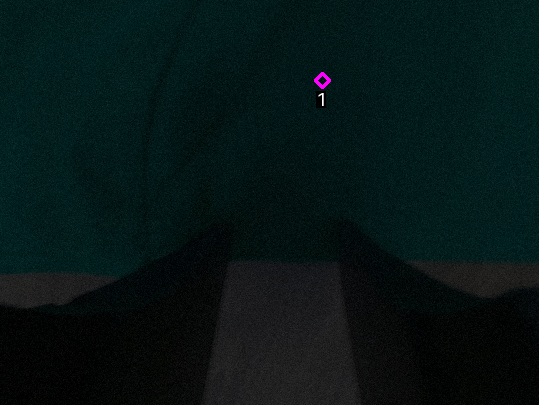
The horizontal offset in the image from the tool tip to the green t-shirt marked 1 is 1.5 cm to the right.
